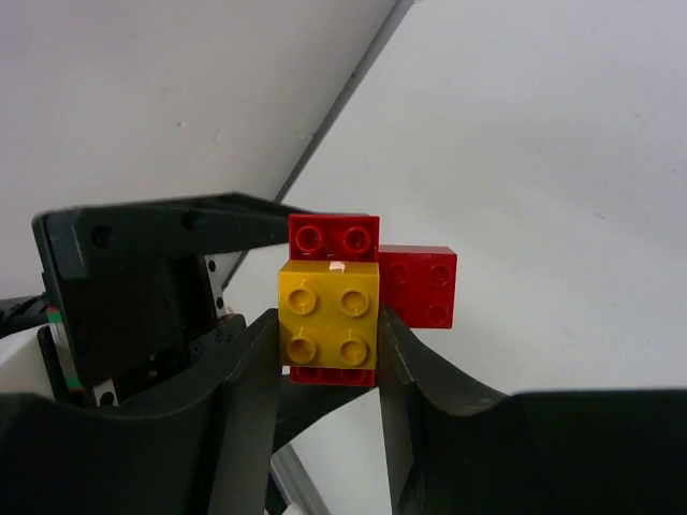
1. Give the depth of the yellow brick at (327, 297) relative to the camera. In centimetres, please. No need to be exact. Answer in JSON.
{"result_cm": 13}
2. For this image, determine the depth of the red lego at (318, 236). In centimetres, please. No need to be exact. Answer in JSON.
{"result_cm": 15}
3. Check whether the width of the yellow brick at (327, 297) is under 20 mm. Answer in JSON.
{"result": false}
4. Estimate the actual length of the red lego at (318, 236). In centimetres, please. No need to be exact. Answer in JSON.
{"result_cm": 3}
